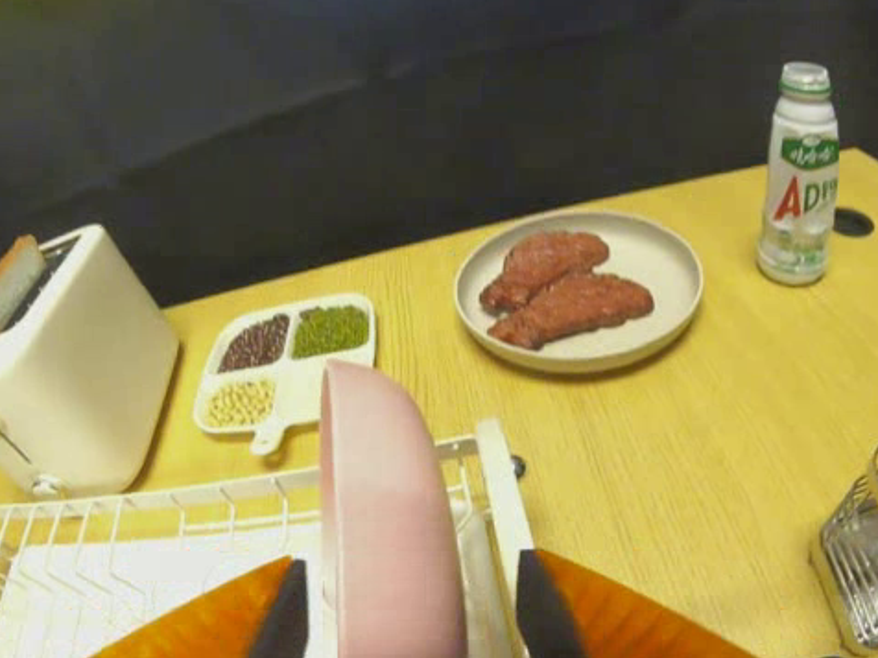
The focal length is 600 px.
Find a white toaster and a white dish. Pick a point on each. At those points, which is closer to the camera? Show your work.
White toaster: at (48, 389), depth ≈ 36.0 cm
White dish: at (655, 257), depth ≈ 50.0 cm
Depths: 36.0 < 50.0
Closer to the camera: white toaster
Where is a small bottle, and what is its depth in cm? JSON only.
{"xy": [803, 150], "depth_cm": 35.0}
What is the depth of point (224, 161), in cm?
61.9
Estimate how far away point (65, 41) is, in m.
0.51
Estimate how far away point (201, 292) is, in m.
0.71
